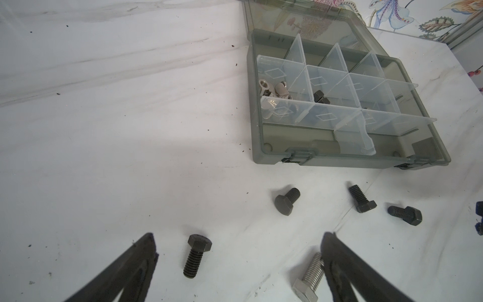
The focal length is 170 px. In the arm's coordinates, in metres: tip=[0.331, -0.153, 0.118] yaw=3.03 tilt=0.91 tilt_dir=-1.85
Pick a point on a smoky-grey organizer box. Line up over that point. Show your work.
Smoky-grey organizer box: pixel (257, 146)
Spot straight below the gripper: (217, 236)
Offset right in the picture ~ 0.039 m
Offset up in the picture ~ 0.091 m
Picture right, in the arm's axes = (cos(yaw), sin(yaw)) = (cos(3.03), sin(3.03)) = (-0.994, 0.111)
Picture up, in the arm's axes = (-sin(yaw), cos(yaw)) = (-0.111, -0.994)
Move = offset right * picture right + offset up * picture up = 0.039 * (-0.994, 0.111) + 0.091 * (-0.111, -0.994) = (-0.049, -0.086) m
New position = tip + move = (0.331, -0.153) + (-0.049, -0.086) = (0.282, -0.239) m
Length of the move = sqrt((-0.049)**2 + (-0.086)**2) = 0.099 m
Lined up already (within 0.02 m)? 0.099 >= 0.02, so no
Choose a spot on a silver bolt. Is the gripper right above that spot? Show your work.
Silver bolt: pixel (311, 277)
Spot straight below the gripper: (217, 236)
Offset right in the picture ~ 0.102 m
Offset up in the picture ~ -0.038 m
Picture right, in the arm's axes = (cos(yaw), sin(yaw)) = (cos(3.03), sin(3.03)) = (-0.994, 0.111)
Picture up, in the arm's axes = (-sin(yaw), cos(yaw)) = (-0.111, -0.994)
Move = offset right * picture right + offset up * picture up = 0.102 * (-0.994, 0.111) + (-0.038) * (-0.111, -0.994) = (-0.097, 0.049) m
New position = tip + move = (0.331, -0.153) + (-0.097, 0.049) = (0.234, -0.104) m
Length of the move = sqrt((-0.097)**2 + 0.049**2) = 0.109 m
Lined up (within 0.02 m)? 0.109 >= 0.02, so no
